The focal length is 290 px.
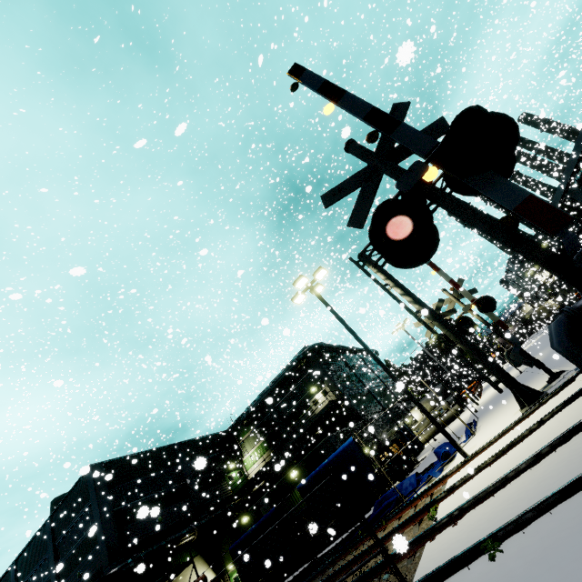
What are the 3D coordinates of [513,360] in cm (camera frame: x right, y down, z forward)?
(877, 275, 1148)

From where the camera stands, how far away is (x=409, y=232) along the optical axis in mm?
3457

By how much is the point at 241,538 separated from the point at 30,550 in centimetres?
2819

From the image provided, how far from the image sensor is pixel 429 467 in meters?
14.1

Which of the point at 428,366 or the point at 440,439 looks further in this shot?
the point at 428,366

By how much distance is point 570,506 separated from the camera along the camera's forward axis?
3682 mm

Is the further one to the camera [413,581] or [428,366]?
[428,366]

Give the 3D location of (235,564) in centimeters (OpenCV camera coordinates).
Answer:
(-287, 1427, 1520)

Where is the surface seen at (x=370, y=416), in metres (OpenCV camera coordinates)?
(8.56, 13.45, 31.30)

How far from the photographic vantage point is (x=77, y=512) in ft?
81.6

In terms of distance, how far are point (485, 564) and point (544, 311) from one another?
79.0 m

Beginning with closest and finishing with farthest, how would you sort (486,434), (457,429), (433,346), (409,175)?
1. (409,175)
2. (486,434)
3. (457,429)
4. (433,346)

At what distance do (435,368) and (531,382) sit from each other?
55151mm

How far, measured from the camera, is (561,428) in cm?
620

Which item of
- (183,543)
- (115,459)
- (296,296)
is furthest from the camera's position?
(115,459)

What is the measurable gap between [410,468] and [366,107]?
23.8 metres

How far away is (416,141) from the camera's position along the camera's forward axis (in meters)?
3.90

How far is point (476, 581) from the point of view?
379cm

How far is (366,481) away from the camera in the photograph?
1258cm

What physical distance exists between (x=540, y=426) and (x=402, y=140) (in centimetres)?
788

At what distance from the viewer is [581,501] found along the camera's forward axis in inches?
142

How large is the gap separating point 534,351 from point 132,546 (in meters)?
44.2

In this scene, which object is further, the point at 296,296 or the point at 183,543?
the point at 183,543
